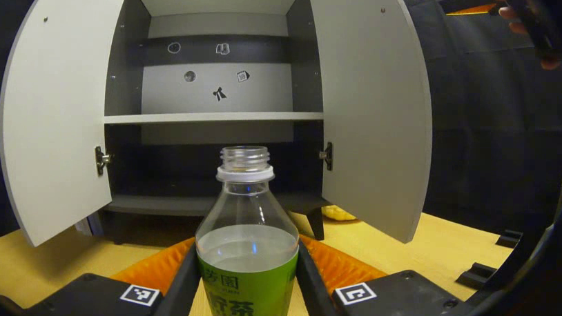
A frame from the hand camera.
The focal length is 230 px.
The nearer to the camera, of the surface at 74,71 and the surface at 132,134, is the surface at 74,71.
The Euclidean distance from the surface at 407,105 to the surface at 183,56 measures 64.7 centimetres.
Relative to the camera, the surface at 407,105 sits at a depth of 23.8 centimetres.
